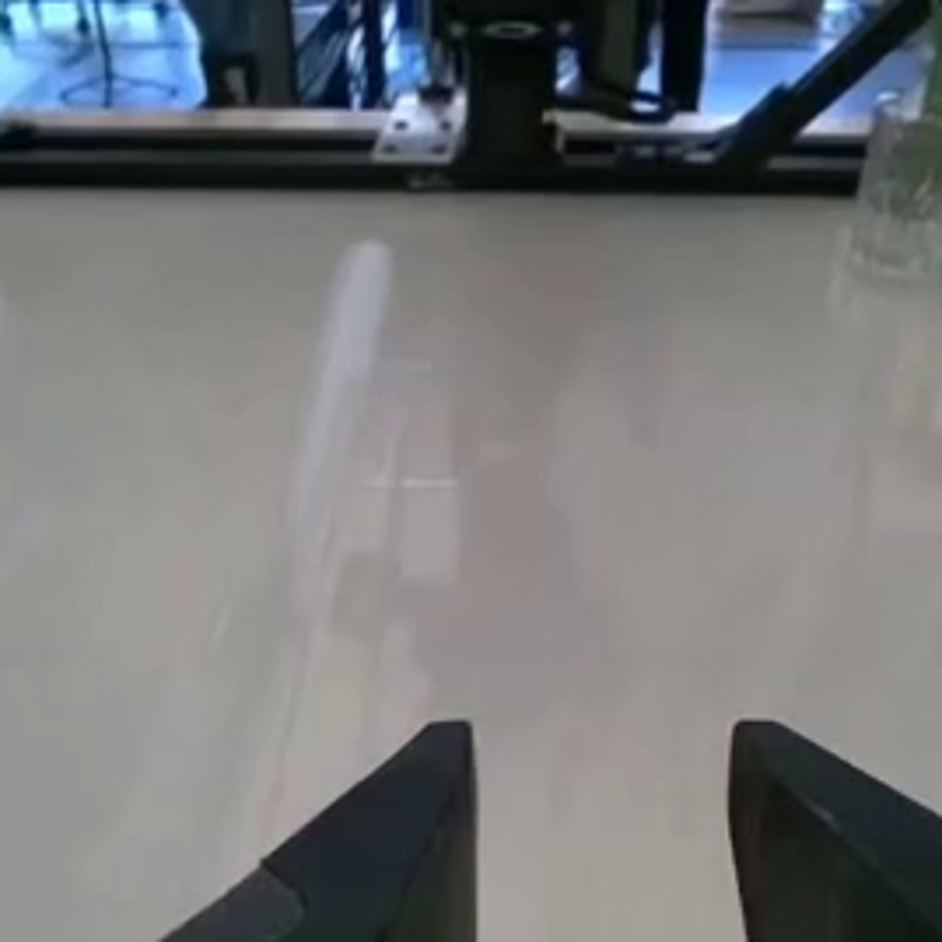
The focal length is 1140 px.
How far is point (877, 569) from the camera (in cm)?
39.2
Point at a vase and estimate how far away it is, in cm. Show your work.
Position in the image: (926, 173)
Endpoints: (906, 274), (939, 109)
Size in the image = √((939 − 906)² + (274 − 109)²) = 168 px
True size ≈ 8.1 cm
Distance from the camera = focal length × true size / size in the image = 1140 × 8.1 / 168 = 55.0 cm
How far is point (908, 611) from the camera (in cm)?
37.4
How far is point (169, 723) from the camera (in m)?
0.333
